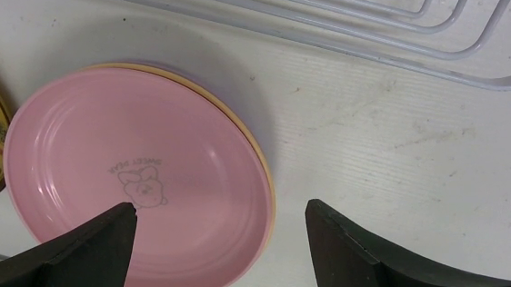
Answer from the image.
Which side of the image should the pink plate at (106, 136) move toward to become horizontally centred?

Right

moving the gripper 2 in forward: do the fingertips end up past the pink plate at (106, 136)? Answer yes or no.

No

